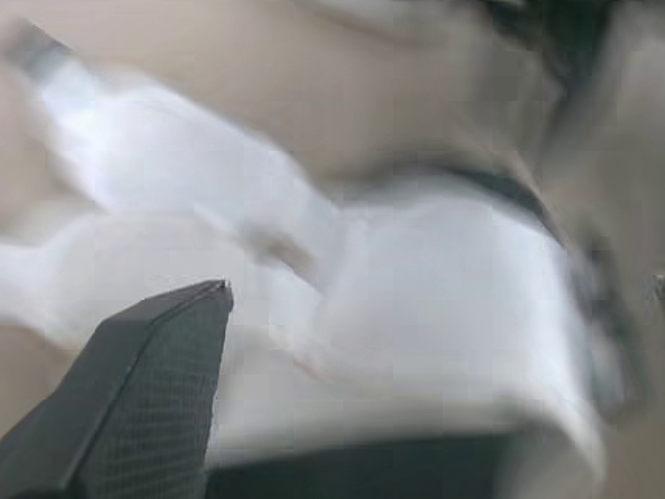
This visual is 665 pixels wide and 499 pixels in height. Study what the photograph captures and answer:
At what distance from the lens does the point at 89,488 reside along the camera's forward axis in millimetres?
59

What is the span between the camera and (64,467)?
2.29 inches

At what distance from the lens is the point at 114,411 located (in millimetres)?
64

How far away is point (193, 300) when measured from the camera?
0.090 m

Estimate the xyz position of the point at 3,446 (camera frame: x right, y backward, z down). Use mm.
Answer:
(-32, -63, 19)

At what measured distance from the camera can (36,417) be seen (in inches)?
2.55

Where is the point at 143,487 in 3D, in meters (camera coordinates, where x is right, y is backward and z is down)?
(-0.021, -0.069, 0.026)

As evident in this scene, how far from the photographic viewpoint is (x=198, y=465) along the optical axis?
0.087m

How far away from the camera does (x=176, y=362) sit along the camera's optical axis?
81 mm

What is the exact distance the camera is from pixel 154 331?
0.248 feet

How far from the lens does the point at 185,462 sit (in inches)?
3.24
